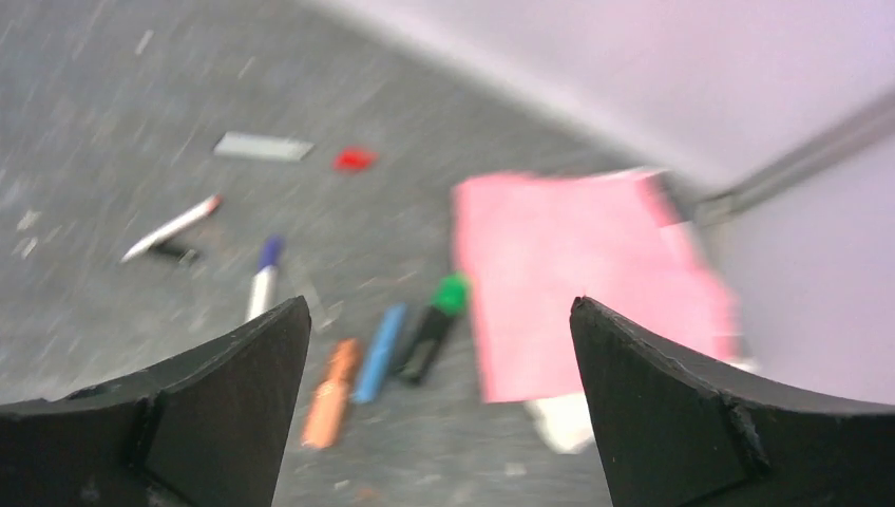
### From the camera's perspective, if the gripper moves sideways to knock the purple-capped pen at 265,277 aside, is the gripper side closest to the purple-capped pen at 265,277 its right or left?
left

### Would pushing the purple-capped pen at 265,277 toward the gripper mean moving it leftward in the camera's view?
no

